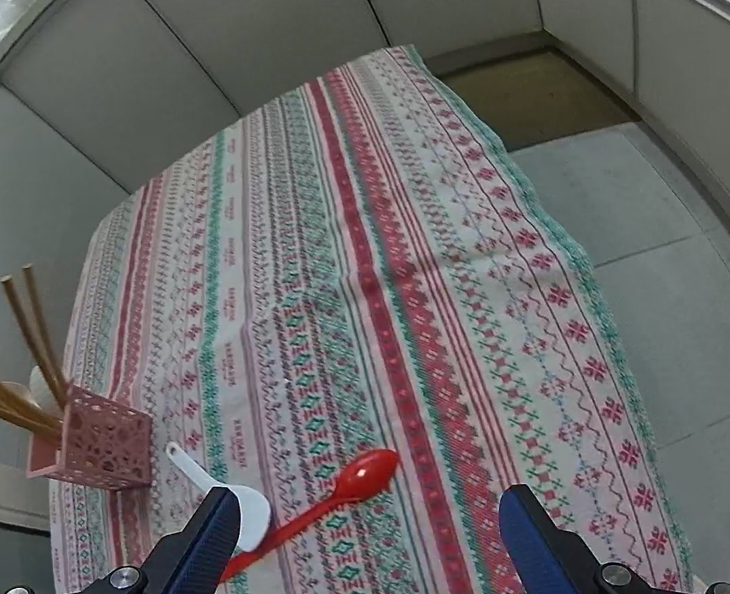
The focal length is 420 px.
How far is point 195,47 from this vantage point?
0.80m

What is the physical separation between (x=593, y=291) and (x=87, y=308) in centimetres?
62.1

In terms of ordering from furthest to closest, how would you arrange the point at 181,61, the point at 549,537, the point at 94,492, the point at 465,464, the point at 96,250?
the point at 181,61
the point at 96,250
the point at 94,492
the point at 465,464
the point at 549,537

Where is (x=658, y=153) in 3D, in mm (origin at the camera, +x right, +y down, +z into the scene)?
(584, -327, 669)

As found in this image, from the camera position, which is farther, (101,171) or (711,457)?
(101,171)

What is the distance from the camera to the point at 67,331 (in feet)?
2.34

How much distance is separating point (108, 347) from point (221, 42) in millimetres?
749

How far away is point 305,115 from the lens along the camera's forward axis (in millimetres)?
521

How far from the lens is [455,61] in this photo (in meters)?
0.97

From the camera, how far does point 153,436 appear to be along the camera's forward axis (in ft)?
1.13

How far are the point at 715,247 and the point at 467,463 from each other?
0.65 meters

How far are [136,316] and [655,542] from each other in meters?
0.55

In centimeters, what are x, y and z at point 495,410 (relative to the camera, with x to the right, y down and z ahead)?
(8.3, 7.0, 24.8)

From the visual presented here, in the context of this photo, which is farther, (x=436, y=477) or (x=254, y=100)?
(x=254, y=100)

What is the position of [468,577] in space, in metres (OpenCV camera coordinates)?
(0.063, 0.163, 0.201)

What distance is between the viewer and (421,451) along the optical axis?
253mm

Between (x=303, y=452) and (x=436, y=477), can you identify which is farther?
(x=303, y=452)

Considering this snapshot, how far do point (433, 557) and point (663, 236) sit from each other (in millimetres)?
658

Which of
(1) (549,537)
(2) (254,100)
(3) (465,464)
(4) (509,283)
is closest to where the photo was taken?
(1) (549,537)

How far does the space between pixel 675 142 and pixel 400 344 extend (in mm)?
747

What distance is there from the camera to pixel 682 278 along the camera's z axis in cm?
53.7

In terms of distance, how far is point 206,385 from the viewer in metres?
0.35

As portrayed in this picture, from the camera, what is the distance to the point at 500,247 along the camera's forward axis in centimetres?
30.1
